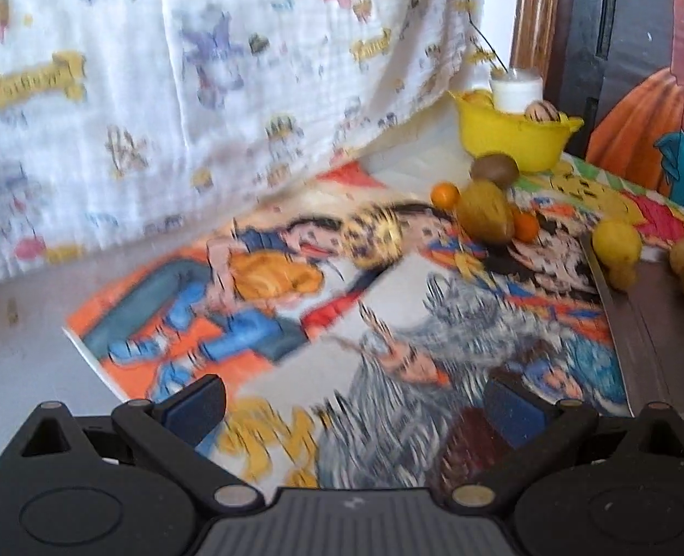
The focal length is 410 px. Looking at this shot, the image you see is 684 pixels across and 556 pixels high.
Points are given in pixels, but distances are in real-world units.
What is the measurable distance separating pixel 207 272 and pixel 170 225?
0.05 m

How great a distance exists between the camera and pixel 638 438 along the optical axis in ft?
0.21

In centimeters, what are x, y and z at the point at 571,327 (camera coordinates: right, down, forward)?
(18.2, 4.0, 28.3)

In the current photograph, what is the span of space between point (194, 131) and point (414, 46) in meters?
0.34

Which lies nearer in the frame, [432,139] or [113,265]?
[113,265]

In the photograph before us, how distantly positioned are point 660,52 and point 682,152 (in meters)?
0.23

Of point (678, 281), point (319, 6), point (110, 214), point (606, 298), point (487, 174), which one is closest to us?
point (110, 214)

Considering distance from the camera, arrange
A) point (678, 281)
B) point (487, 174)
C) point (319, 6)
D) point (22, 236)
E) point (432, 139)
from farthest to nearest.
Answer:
1. point (432, 139)
2. point (487, 174)
3. point (678, 281)
4. point (319, 6)
5. point (22, 236)

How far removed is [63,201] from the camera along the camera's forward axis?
201 mm

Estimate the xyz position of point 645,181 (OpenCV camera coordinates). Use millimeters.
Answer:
(713, -230, 735)

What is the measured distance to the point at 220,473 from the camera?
6.4cm

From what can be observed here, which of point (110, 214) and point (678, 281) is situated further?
point (678, 281)

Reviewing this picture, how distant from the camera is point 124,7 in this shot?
171mm

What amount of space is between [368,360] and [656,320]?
0.28 m

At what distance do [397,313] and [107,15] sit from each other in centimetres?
27.5

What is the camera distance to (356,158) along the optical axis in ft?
1.61

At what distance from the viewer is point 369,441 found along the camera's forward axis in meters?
0.19

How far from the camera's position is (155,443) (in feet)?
0.23

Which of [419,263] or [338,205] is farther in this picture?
[338,205]

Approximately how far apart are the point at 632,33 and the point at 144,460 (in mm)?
1028

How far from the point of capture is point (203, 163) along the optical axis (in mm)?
263

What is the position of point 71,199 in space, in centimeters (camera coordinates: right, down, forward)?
(-16.6, -4.8, 20.5)

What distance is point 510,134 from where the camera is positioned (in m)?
0.51
